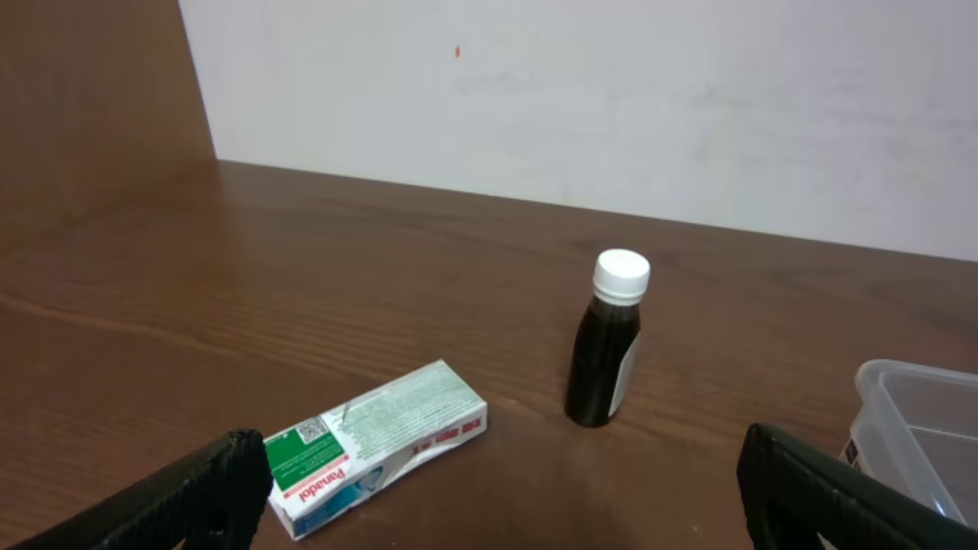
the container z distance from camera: 21.6 cm
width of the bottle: 3.6 cm
